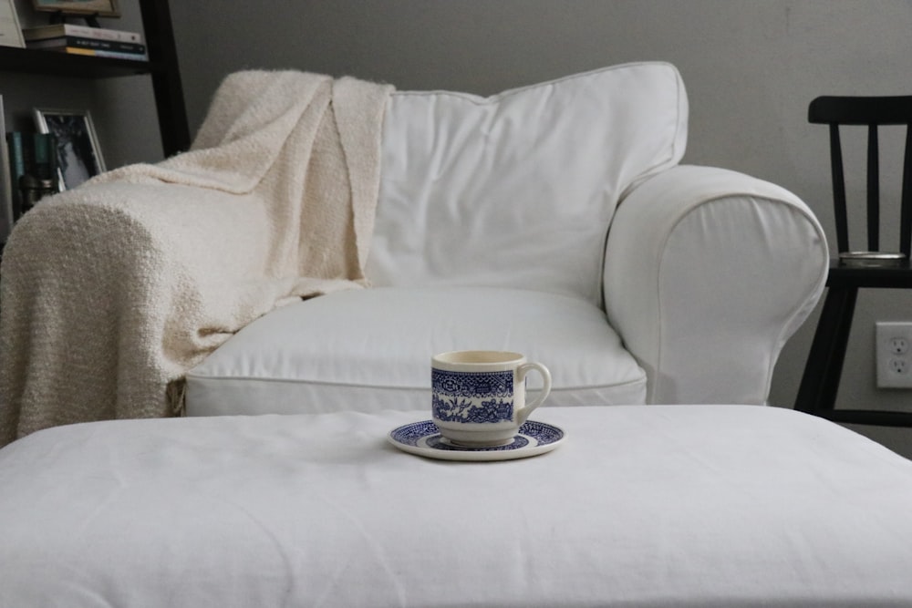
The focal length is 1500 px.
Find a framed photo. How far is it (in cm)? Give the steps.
Location: (72, 144)
Edge pixels: (57, 109), (88, 179)
Apparent span = √((88 − 57)² + (179 − 109)²) = 77 px
Real span ≈ 14.0 cm
Distance from the camera = focal length × real span / apparent span = 1500 × 14.0 / 77 = 272.7 cm
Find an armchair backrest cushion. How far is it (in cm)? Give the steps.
Location: (520, 177)
Edge pixels: (372, 242), (687, 108)
Apparent span = √((687 − 372)² + (242 − 108)²) = 342 px
Real span ≈ 54.6 cm
Distance from the camera = focal length × real span / apparent span = 1500 × 54.6 / 342 = 239.5 cm
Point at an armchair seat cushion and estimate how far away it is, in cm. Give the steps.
Location: (402, 349)
Edge pixels: (191, 371), (617, 338)
Apparent span = √((617 − 191)² + (371 − 338)²) = 427 px
Real span ≈ 54.1 cm
Distance from the camera = focal length × real span / apparent span = 1500 × 54.1 / 427 = 190.0 cm
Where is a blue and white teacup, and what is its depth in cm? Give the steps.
Location: (482, 396)
Edge pixels: (431, 404), (550, 385)
Apparent span = √((550 − 431)² + (404 − 385)²) = 121 px
Real span ≈ 11.6 cm
Distance from the camera = focal length × real span / apparent span = 1500 × 11.6 / 121 = 143.8 cm
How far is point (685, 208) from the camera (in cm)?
189.9
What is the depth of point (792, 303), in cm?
189.5
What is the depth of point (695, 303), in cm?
189.5
